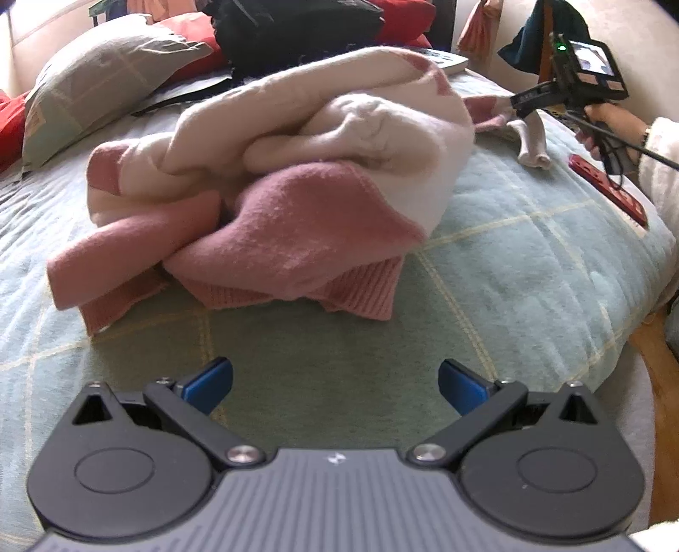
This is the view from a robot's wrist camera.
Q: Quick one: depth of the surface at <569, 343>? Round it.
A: 19 centimetres.
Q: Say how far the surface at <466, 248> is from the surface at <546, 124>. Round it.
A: 51 centimetres.
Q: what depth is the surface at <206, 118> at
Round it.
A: 16 centimetres.
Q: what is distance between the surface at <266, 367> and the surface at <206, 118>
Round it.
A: 15 centimetres.
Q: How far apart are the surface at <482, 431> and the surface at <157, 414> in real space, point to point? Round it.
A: 9 centimetres.
